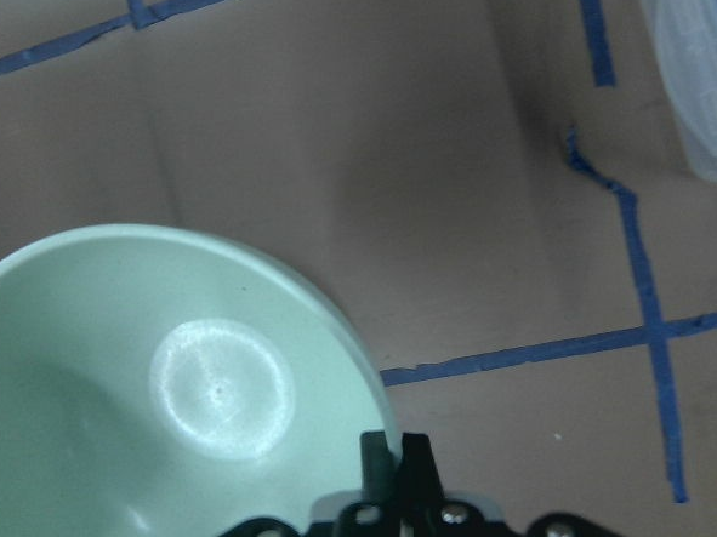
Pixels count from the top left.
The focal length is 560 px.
true distance the surface at x=164, y=188 to the surface at x=193, y=67 = 7.3cm
the surface at x=410, y=530 camera depth = 12.6cm
measured depth of the surface at x=164, y=188 = 33.7cm
d(the surface at x=265, y=377, the surface at x=297, y=354) = 2.1cm
nearer item, the surface at x=109, y=450 vs the surface at x=245, y=85 = The surface at x=109, y=450
Euclidean distance the surface at x=410, y=530 to the surface at x=245, y=85 = 26.4cm
depth to the surface at x=265, y=377 = 20.1cm
depth excess of the surface at x=193, y=67 over the surface at x=297, y=354 = 13.3cm
